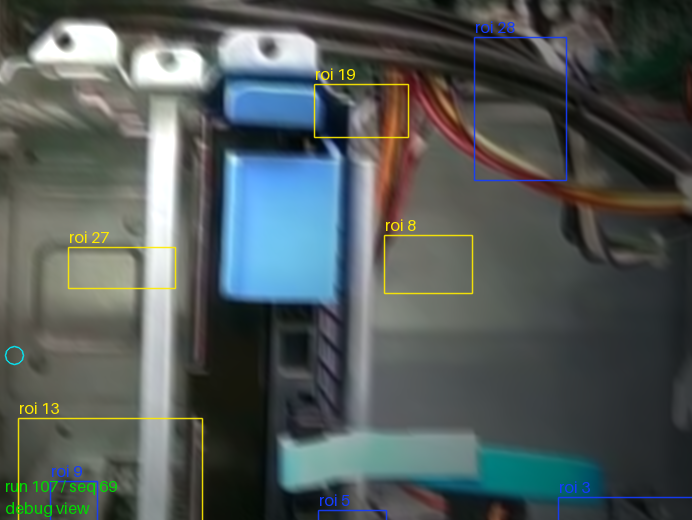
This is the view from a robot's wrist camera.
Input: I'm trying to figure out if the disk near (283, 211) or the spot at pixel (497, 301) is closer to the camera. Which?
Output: the disk near (283, 211)
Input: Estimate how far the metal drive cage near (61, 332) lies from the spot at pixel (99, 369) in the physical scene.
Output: about 0.018 m
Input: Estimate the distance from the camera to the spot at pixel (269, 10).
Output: about 0.231 m
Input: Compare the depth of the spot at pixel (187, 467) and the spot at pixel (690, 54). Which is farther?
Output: the spot at pixel (690, 54)
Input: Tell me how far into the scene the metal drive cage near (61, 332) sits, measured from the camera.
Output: about 0.310 m
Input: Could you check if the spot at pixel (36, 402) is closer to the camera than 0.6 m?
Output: yes
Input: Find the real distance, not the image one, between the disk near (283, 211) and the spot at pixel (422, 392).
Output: about 0.184 m
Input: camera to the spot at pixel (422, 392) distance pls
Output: about 0.336 m
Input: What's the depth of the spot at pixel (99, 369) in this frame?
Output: about 0.312 m
